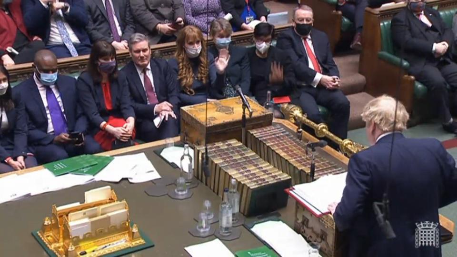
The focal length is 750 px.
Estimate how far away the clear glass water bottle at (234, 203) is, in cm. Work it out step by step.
Edge pixels: (233, 178), (233, 224)
True size across the view ≈ 22.1 cm
Size in pixels = 224 - 178 = 46 px
Depth = focal length * true size / size in pixels = 750 * 22.1 / 46 = 360.3 cm
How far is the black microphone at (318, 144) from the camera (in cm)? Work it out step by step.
Edge pixels: (306, 146), (327, 142)
True size across the view ≈ 10.8 cm
Size in pixels = sqrt((327 - 306)^2 + (146 - 142)^2) = 21 px
Depth = focal length * true size / size in pixels = 750 * 10.8 / 21 = 385.7 cm
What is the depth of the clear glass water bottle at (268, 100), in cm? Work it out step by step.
Edge pixels: (268, 90), (270, 111)
True size across the view ≈ 14.2 cm
Size in pixels = sqrt((270 - 268)^2 + (111 - 90)^2) = 21 px
Depth = focal length * true size / size in pixels = 750 * 14.2 / 21 = 507.1 cm
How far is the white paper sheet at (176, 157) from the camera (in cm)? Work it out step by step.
Edge pixels: (160, 155), (193, 156)
True size across the view ≈ 19.4 cm
Size in pixels = sqrt((193 - 160)^2 + (156 - 155)^2) = 33 px
Depth = focal length * true size / size in pixels = 750 * 19.4 / 33 = 440.9 cm
